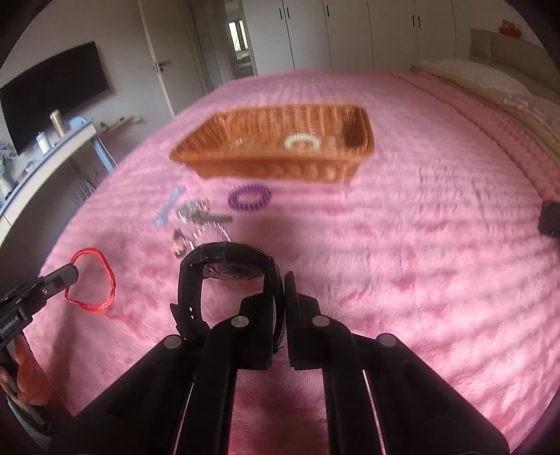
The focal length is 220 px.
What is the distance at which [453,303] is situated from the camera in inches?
5.38

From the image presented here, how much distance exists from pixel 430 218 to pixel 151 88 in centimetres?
241.4

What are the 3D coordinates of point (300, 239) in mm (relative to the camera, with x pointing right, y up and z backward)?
(21, -12, -218)

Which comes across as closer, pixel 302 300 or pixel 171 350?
pixel 171 350

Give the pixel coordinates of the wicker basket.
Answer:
(280, 140)

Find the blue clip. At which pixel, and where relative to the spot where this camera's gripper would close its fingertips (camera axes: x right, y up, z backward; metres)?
[168,207], offset (-0.166, 0.067, -0.163)

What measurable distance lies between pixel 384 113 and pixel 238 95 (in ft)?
1.957

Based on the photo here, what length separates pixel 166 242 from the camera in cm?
24.2

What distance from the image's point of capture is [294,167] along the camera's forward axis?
26.0 cm

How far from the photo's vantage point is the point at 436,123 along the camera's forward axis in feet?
1.296

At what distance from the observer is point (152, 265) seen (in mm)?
219

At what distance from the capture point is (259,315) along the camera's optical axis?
8.3 cm

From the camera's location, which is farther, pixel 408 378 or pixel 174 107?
pixel 174 107

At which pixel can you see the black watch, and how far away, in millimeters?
[224, 270], 114 millimeters

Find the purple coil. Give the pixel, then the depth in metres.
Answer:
(249, 198), 0.274 metres

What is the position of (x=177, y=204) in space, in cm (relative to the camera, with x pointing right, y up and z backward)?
(-14.9, 3.4, -29.4)

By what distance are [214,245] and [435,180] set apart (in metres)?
0.310

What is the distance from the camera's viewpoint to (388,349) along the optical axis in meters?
0.061

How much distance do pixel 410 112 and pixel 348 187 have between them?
0.414 meters

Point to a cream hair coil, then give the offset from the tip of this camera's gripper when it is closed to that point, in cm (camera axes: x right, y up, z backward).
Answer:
(302, 142), offset (3.5, 16.9, -18.8)

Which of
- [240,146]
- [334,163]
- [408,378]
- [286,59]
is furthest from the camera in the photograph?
[286,59]

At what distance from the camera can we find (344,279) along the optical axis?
0.179 metres
